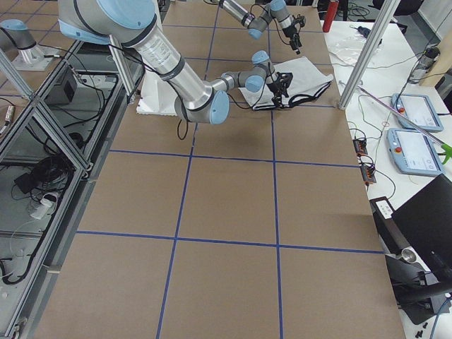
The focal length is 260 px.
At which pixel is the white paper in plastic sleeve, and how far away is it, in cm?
(346, 46), 197.8 cm
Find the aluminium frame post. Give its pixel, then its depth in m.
(387, 12), 1.017 m
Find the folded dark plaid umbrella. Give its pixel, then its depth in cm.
(362, 30), 207.1 cm
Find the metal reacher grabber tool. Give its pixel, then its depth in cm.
(445, 149), 131.9 cm
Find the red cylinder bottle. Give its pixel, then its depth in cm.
(332, 10), 198.5 cm
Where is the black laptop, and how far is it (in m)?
(415, 236), 0.935 m
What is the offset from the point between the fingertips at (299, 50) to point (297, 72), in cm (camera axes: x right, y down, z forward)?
-0.7, 12.6, 2.3
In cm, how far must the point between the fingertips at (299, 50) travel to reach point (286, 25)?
18.6
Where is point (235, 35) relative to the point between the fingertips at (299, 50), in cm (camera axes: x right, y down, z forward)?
-38.5, -22.7, 27.2
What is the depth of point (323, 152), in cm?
127.0
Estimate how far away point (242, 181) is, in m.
1.172
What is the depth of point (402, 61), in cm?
186.8
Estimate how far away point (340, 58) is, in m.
1.877
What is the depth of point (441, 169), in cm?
130.0
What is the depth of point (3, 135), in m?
1.362
